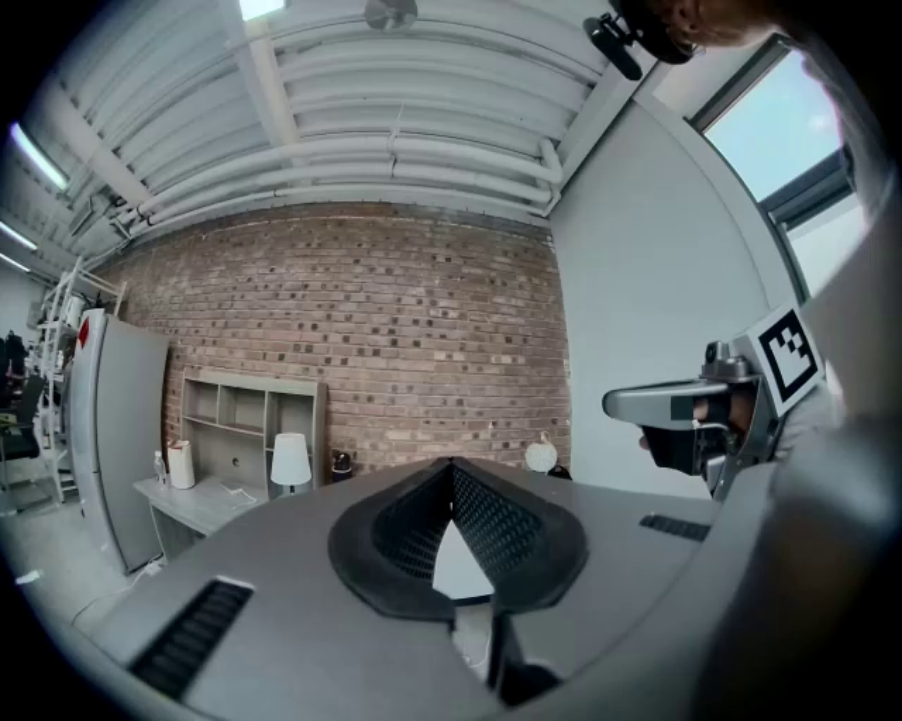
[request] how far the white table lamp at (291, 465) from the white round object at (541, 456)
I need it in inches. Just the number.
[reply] 38.1
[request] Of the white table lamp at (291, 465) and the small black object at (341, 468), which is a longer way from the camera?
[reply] small black object
